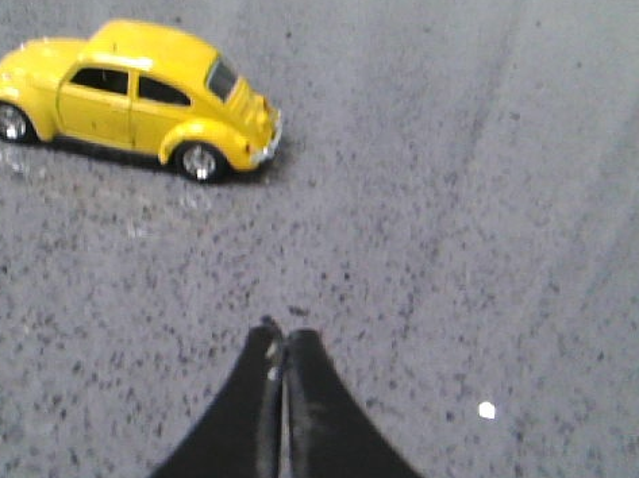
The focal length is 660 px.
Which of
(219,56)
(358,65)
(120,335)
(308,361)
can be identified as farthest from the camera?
(358,65)

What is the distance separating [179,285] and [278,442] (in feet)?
0.37

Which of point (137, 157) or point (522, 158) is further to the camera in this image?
point (522, 158)

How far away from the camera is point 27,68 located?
22.6cm

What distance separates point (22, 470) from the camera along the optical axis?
14.4 cm

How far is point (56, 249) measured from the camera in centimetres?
19.7

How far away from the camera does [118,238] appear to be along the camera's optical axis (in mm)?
206

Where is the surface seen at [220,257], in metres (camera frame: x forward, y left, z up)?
(0.207, 0.031, -0.006)

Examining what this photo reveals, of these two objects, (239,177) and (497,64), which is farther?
(497,64)

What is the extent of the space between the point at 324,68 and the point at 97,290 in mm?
188

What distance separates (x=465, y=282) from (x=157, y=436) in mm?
109

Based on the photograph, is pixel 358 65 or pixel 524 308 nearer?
pixel 524 308

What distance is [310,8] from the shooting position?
0.39 metres

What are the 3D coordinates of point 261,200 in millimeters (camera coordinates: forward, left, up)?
(234, 21, 14)

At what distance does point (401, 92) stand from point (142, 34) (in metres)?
0.14

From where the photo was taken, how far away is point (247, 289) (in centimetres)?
19.8

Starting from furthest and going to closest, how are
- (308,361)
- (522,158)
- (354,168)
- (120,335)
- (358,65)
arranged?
(358,65)
(522,158)
(354,168)
(120,335)
(308,361)

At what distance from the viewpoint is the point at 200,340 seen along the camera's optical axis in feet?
0.59

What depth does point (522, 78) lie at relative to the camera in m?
0.36

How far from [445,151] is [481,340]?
10.8 centimetres

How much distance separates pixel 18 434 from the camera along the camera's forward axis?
15.0 cm

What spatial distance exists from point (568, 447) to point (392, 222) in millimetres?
92

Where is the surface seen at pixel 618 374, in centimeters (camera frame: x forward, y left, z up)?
(19.9, -8.5, -3.8)
